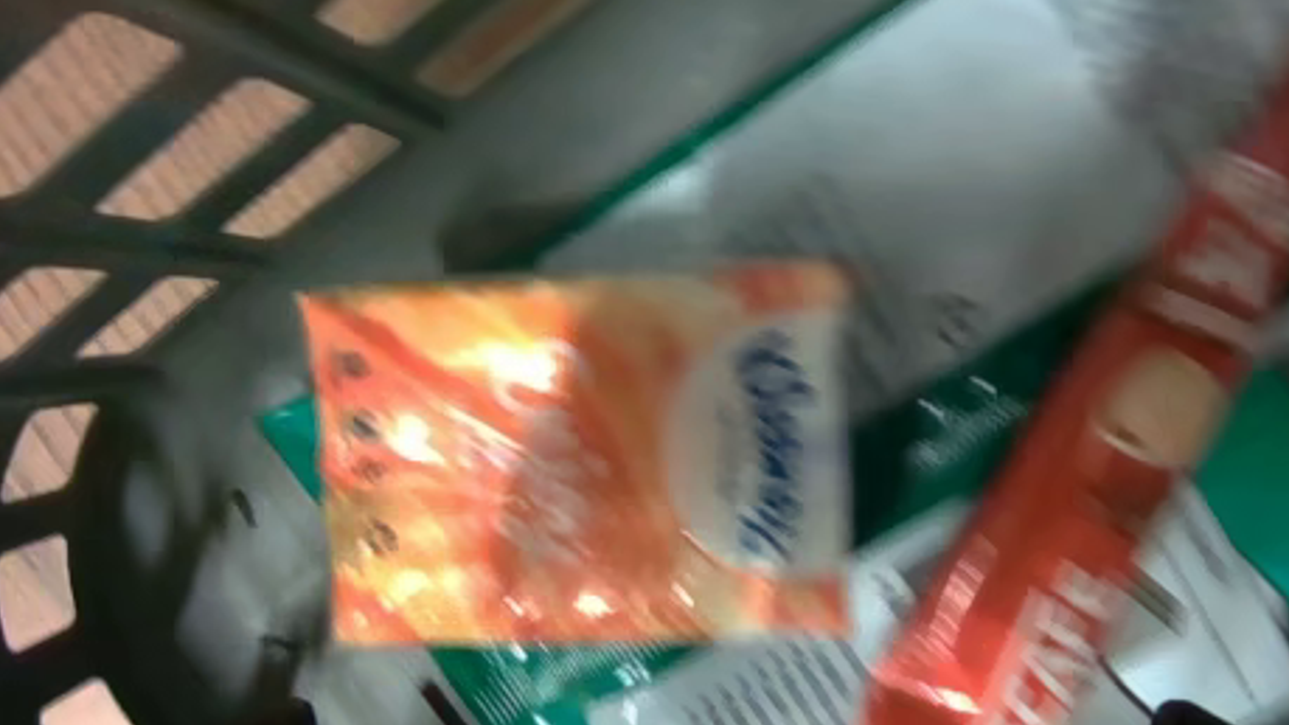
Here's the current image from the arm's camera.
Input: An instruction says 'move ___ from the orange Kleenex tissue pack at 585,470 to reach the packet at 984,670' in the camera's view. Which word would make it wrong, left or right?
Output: left
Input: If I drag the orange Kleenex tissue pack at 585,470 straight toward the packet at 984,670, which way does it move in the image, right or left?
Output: right
